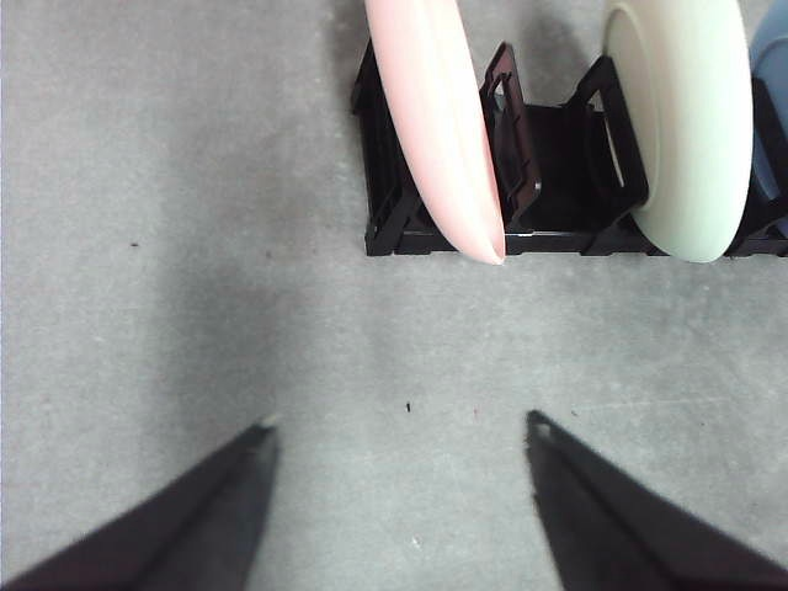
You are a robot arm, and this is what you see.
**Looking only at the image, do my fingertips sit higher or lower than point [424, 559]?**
Higher.

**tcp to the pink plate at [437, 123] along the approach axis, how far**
13.2 cm.

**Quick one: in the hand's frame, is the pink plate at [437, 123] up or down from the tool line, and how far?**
Up: 5.7 cm.

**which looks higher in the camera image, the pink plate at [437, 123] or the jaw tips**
The pink plate at [437, 123].

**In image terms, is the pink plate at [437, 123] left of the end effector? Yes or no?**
No.

